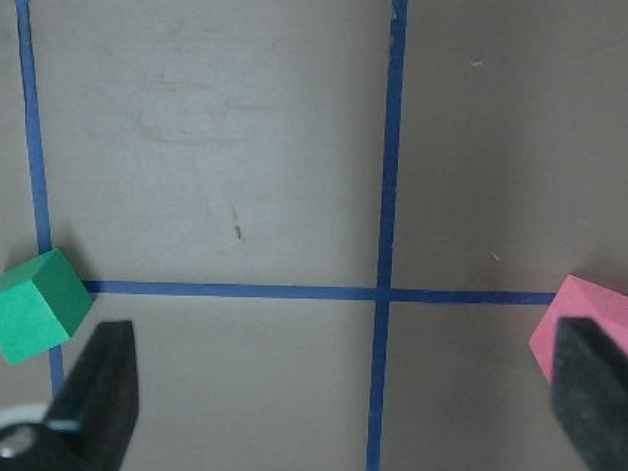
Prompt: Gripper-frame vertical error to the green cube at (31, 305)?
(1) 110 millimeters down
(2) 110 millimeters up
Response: 1

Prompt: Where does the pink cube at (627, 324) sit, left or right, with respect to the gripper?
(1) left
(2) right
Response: 2

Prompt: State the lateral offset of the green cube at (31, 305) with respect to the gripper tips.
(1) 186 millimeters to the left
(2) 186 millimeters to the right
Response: 1

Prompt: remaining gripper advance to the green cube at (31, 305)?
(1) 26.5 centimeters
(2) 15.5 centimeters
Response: 1

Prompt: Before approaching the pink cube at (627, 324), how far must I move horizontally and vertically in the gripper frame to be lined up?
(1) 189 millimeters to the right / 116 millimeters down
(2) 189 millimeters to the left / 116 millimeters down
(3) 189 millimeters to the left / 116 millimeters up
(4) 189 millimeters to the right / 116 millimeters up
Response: 1

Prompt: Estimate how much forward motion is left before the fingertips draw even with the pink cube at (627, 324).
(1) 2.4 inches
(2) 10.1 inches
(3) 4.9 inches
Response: 2

